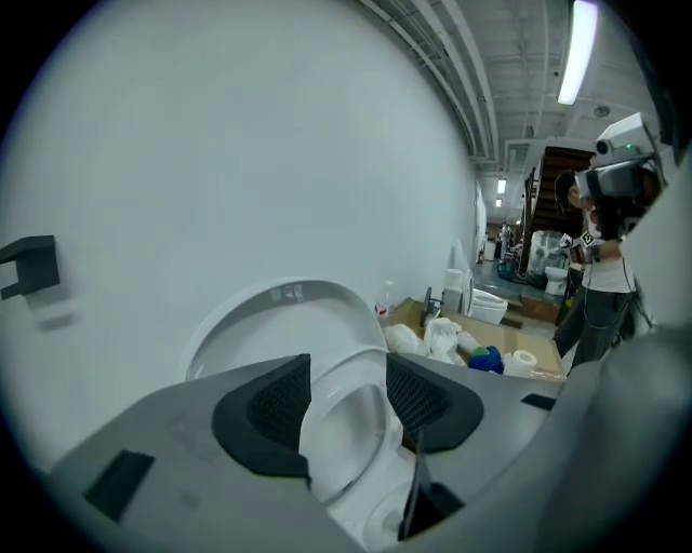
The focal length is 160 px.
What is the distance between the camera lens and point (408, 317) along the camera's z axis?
738mm

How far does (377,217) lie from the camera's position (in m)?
0.616

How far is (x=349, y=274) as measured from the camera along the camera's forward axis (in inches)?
22.30

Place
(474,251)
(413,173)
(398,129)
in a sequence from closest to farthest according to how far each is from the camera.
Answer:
(398,129), (413,173), (474,251)

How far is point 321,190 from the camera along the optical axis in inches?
16.75

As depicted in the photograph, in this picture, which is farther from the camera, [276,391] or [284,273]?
[284,273]

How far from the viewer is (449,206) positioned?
129.7 centimetres

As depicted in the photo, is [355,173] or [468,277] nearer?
[355,173]

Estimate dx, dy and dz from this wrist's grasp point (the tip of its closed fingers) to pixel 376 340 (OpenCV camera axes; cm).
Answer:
(4.7, 7.6, 19.3)

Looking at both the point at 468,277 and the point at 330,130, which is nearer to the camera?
the point at 330,130

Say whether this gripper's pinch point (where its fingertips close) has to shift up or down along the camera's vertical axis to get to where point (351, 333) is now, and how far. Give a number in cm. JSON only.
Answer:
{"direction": "down", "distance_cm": 5.3}

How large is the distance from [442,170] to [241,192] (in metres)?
1.450

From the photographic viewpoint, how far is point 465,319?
0.688 metres

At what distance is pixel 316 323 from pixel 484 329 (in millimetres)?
762

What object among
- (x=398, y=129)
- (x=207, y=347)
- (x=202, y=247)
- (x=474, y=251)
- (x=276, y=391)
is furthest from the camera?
(x=474, y=251)

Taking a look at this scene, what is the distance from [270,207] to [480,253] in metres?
5.734

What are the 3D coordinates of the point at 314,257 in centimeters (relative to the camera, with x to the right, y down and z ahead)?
(-9.8, -4.9, 45.6)

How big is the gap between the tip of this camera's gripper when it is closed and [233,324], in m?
0.129

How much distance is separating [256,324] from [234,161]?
343mm

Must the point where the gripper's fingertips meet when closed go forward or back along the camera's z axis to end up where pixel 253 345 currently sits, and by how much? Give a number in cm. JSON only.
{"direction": "forward", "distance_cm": 5.3}

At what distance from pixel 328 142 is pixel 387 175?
31.1 cm

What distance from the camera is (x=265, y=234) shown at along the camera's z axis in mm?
351

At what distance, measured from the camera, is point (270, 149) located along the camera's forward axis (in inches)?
12.08

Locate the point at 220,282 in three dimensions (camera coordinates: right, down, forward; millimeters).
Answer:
(-277, 16, 299)

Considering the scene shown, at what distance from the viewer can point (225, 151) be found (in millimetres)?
244

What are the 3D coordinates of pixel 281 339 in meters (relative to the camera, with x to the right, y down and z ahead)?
(-0.086, 0.083, 0.192)

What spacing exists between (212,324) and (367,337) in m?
0.254
